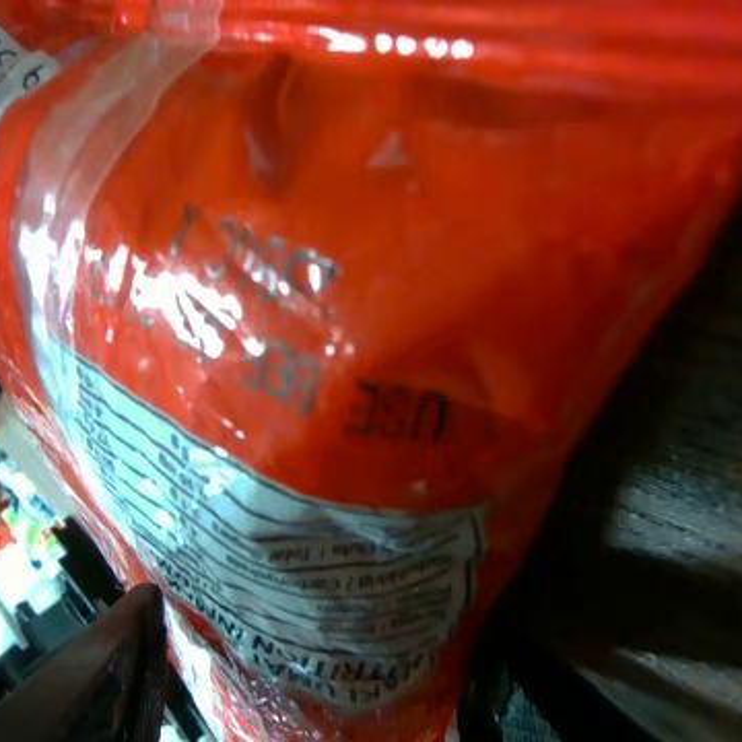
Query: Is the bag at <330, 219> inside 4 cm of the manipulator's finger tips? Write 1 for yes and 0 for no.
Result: 0
